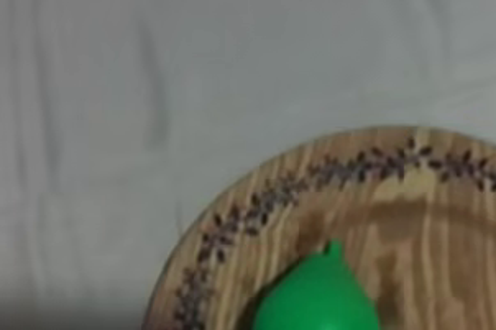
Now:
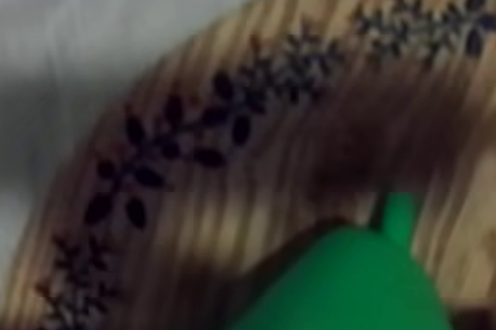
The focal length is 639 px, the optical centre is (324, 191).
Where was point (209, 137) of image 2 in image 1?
[250, 222]
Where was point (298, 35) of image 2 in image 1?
[285, 177]
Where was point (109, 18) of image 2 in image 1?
[195, 173]
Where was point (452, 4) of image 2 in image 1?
[351, 159]
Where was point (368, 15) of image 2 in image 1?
[314, 167]
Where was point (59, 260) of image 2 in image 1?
[185, 279]
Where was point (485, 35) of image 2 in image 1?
[366, 172]
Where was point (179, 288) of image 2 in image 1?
[240, 289]
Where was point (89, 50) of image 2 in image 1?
[187, 188]
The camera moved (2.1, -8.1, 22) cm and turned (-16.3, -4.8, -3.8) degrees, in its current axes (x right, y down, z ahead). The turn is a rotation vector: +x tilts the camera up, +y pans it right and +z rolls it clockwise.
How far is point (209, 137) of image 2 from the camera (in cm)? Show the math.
Match in image 1: (250, 222)
Lens distortion: small
With the camera's turn undone = (250, 222) rotated by (16.3, 4.8, 3.8) degrees = (307, 34)
Parallax in y = 34 - 137 = -103 px
Pixels from centre = 34 - 191 = -157 px
Depth = (focal length * move down - pixels from centre * move ahead) / parallax = (639 * (-8.1) - (-157) * 22) / (-103) = (-5175.9 - (-3454)) / (-103) = -1721.9 / (-103) = 16.7 cm
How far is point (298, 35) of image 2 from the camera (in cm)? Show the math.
Match in image 1: (285, 177)
Lens distortion: small
With the camera's turn undone = (285, 177) rotated by (16.3, 4.8, 3.8) degrees = (346, -12)
Parallax in x = 346 - 298 = 48 px
Pixels from centre = 346 - 324 = 22 px
Depth = (focal length * move right - pixels from centre * move ahead) / parallax = (639 * 2.1 - 22 * 22) / 48 = (1341.9 - 484) / 48 = 857.9 / 48 = 17.9 cm
